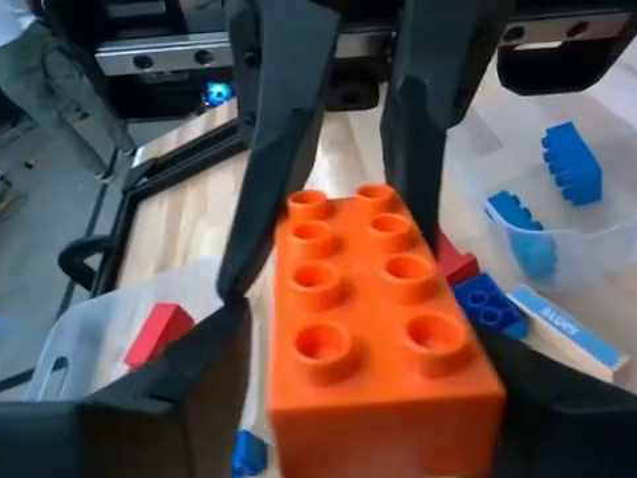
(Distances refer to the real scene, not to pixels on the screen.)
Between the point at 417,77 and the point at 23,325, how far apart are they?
275.6 cm

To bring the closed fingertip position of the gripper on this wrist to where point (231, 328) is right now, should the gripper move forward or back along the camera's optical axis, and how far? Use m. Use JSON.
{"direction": "back", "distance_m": 0.026}

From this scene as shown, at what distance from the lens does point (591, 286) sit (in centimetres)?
31.1

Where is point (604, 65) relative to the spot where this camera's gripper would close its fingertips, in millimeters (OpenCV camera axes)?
(97, -81, 47)

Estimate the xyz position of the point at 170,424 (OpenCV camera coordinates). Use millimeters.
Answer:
(-19, 23, 52)

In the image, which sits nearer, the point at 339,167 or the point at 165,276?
the point at 165,276

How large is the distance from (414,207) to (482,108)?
0.43 metres

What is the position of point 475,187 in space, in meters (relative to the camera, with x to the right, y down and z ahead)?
(0.146, -0.048, 0.412)

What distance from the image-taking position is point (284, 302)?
0.07 m

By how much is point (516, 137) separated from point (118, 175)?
9.891 ft

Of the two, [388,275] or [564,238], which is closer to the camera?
[388,275]

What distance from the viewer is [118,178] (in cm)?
294.0

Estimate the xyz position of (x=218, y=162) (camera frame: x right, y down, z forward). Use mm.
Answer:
(-155, -117, 652)

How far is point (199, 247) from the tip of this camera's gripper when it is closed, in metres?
0.45

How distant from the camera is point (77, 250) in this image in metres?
0.58

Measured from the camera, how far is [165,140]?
0.79 metres

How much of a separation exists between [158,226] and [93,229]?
7.708 feet

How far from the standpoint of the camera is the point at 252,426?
34.2 centimetres

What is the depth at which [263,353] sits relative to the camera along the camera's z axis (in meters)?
0.39

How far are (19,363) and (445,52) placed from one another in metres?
2.54

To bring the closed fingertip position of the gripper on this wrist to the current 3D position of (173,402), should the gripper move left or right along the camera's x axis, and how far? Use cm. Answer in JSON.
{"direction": "left", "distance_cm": 2.2}

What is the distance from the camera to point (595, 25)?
14.5 cm

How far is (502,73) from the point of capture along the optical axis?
0.558 ft

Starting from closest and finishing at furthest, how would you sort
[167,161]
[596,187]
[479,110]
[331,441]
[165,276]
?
1. [331,441]
2. [596,187]
3. [165,276]
4. [479,110]
5. [167,161]

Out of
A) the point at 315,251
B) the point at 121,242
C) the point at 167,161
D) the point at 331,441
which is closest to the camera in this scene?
the point at 331,441

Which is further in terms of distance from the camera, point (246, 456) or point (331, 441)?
point (246, 456)

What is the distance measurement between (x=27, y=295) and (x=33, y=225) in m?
0.86
